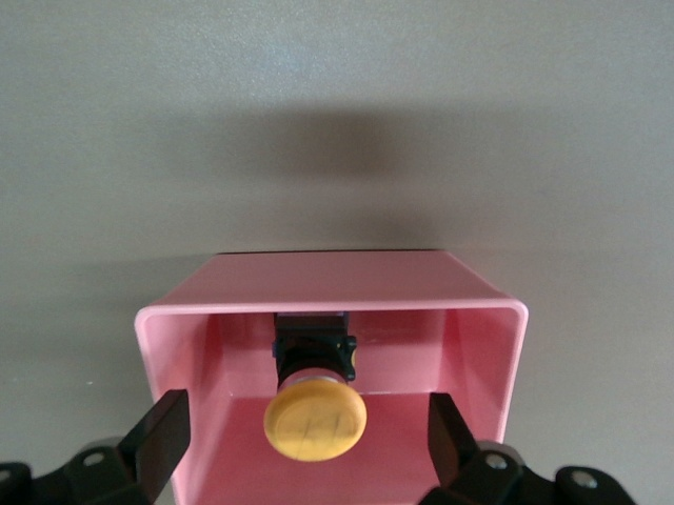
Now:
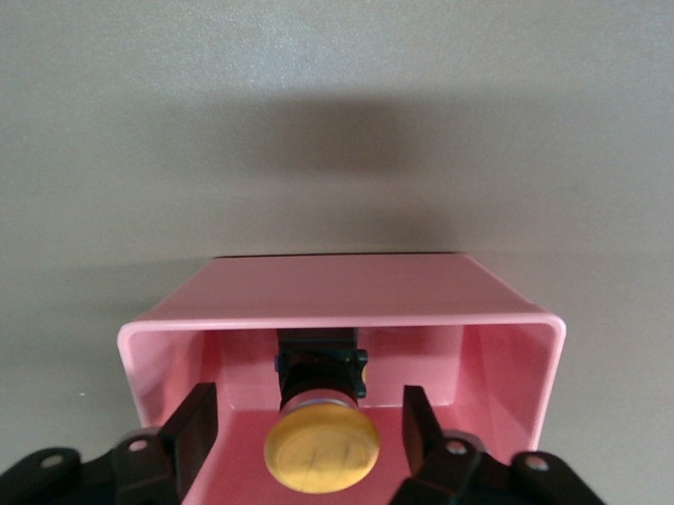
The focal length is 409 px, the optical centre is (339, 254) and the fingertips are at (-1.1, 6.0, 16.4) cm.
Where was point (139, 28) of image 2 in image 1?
[152, 47]
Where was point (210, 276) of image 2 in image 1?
[213, 269]
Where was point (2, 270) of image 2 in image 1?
[19, 265]
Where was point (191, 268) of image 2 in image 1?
[194, 264]
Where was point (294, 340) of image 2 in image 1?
[290, 327]
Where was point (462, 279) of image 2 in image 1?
[441, 271]
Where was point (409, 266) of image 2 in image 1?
[394, 261]
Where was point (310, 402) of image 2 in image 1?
[305, 378]
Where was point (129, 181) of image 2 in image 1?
[139, 183]
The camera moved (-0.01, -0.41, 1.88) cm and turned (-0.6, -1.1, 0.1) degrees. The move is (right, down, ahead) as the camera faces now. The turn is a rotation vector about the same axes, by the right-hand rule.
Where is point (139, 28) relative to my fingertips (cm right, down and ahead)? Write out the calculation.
Match in image 1: (152, 47)
Lens distortion: small
Without the rotation = (152, 47) rotated by (0.6, 1.1, -0.1) degrees = (160, 44)
Parallax in x = 160 − 139 = 21 px
Pixels from centre = 160 − 339 = -179 px
Depth = (focal length × move right − pixels from centre × move ahead) / parallax = (409 × (-0.01) − (-179) × 1.88) / 21 = (-4.09 − (-336.52)) / 21 = 332.43 / 21 = 15.8 cm
Right of the camera ≈ -7.9 cm
Down from the camera ≈ -8.8 cm
Offset = (right, down, depth) − fingertips = (-7.9, -8.8, 15.8) − (-1.1, 6.0, 16.4) = (-6.8, -14.8, -0.6) cm
Between the fingers? no
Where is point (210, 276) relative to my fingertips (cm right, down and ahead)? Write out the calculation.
Match in image 1: (213, 269)
Lens distortion: small
Without the rotation = (213, 269) rotated by (0.6, 1.1, -0.1) degrees = (222, 265)
Parallax in x = 222 − 210 = 12 px
Pixels from centre = 222 − 339 = -117 px
Depth = (focal length × move right − pixels from centre × move ahead) / parallax = (409 × (-0.01) − (-117) × 1.88) / 12 = (-4.09 − (-219.96)) / 12 = 215.87 / 12 = 18.0 cm
Right of the camera = (x − centre x) × depth / focal length = (210 − 339) × 18.0 / 409 = -5.7 cm
Down from the camera = (y − centre y) × depth / focal length = (276 − 254) × 18.0 / 409 = 1.0 cm
Offset = (right, down, depth) − fingertips = (-5.7, 1.0, 18.0) − (-1.1, 6.0, 16.4) = (-4.6, -5.0, 1.6) cm
Between the fingers? no
